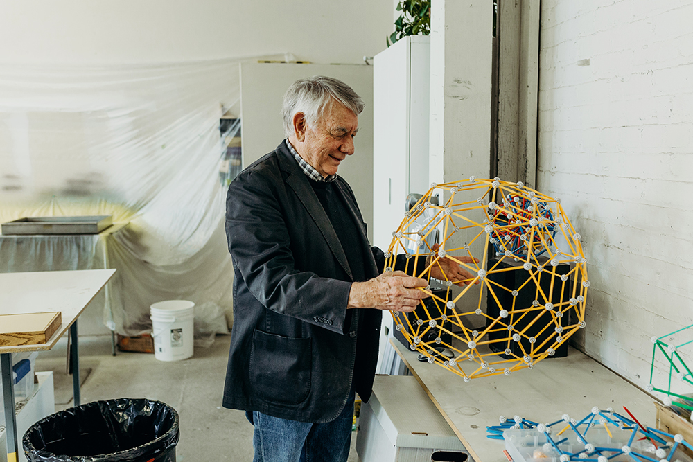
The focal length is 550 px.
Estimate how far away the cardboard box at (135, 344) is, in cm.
427.7
